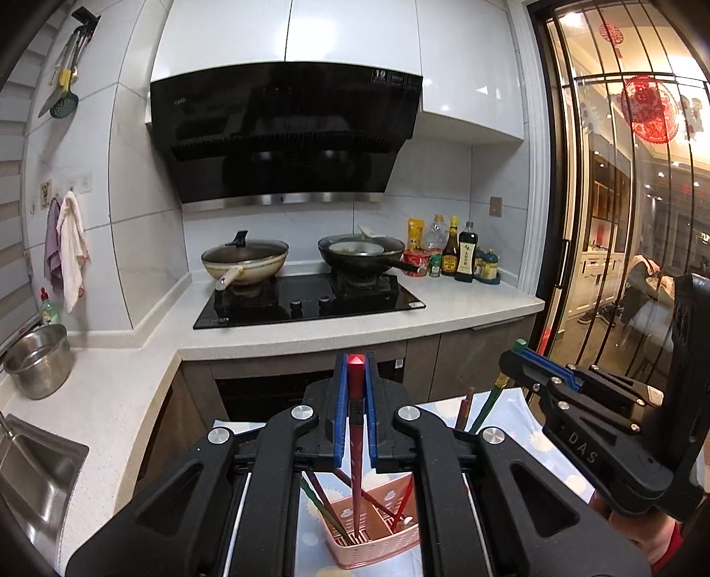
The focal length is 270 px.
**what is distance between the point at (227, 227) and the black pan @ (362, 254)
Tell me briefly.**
About 643 mm, straight-line.

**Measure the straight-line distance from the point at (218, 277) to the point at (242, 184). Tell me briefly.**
Around 410 mm.

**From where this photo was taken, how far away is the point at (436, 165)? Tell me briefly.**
1255 mm.

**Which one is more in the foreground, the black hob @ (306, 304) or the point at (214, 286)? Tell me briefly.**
Looks like the black hob @ (306, 304).

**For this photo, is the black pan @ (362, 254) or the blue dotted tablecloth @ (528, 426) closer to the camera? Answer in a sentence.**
That's the blue dotted tablecloth.

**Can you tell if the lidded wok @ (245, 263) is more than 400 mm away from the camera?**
yes

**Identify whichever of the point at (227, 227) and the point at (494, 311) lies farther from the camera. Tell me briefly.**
Looks like the point at (227, 227).

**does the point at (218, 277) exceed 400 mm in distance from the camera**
yes

